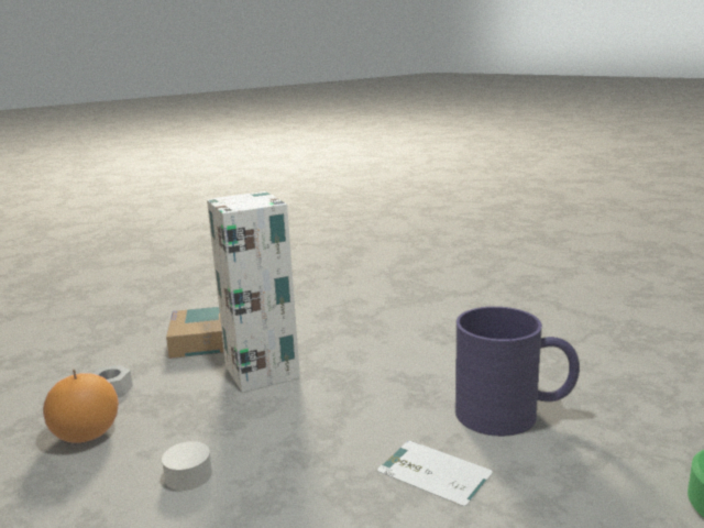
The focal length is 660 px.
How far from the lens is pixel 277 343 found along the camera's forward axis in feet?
2.350

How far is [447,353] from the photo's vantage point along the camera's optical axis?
78.3 centimetres

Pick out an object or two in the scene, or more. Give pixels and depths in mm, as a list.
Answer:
- mug (504, 370): 596 mm
- cylinder (187, 465): 560 mm
- card (436, 472): 571 mm
- box (195, 332): 798 mm

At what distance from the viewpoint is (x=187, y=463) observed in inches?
22.16

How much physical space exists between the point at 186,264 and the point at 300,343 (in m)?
0.398

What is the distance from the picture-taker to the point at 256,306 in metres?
0.693

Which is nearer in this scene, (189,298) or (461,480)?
(461,480)

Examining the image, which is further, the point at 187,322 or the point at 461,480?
the point at 187,322

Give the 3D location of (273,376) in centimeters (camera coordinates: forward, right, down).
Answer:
(72.6, -8.7, 12.5)

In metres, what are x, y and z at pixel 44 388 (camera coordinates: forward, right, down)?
(0.742, -0.347, 0.141)

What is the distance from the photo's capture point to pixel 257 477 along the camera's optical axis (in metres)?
0.575

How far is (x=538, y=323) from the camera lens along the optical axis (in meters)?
0.618

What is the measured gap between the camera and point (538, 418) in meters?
0.645

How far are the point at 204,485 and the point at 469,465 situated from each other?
0.232 metres

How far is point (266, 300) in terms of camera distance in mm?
696

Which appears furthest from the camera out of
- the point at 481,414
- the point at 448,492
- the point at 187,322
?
the point at 187,322

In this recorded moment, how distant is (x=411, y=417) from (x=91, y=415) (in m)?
0.306

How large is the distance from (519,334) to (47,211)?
1.278 metres
